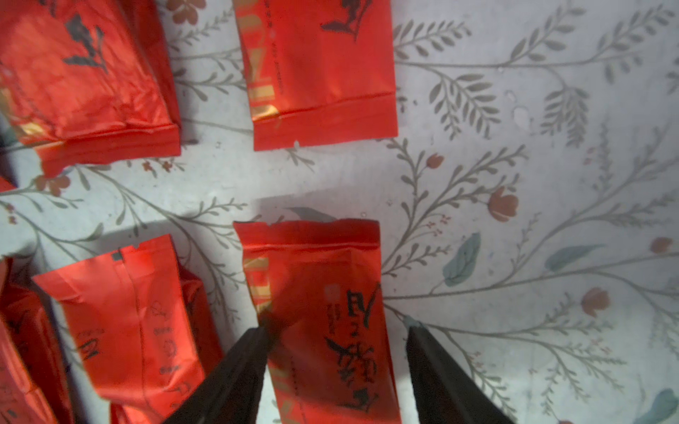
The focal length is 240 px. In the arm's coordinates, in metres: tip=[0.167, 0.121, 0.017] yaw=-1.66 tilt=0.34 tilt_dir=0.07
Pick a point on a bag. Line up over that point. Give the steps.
Bag: at (324, 340)
Going straight down, the gripper lands at: (338, 343)
Offset right in the picture ≈ -0.005 m
Offset up in the picture ≈ 0.003 m
Picture right, in the arm's axes = (cos(yaw), sin(yaw)) = (cos(-1.66), sin(-1.66)) = (-0.089, -0.996)
Picture up, in the arm's axes = (-sin(yaw), cos(yaw)) = (0.996, -0.089)
Move = offset right × picture right + offset up × picture up = -0.005 × (-0.089, -0.996) + 0.003 × (0.996, -0.089) = (0.003, 0.005) m
Target = tip + move = (0.167, 0.121) + (0.003, 0.005) = (0.170, 0.126) m
Length of the move = √(0.003² + 0.005²) = 0.006 m
Already lined up (within 0.02 m)? 0.006 < 0.02, so yes
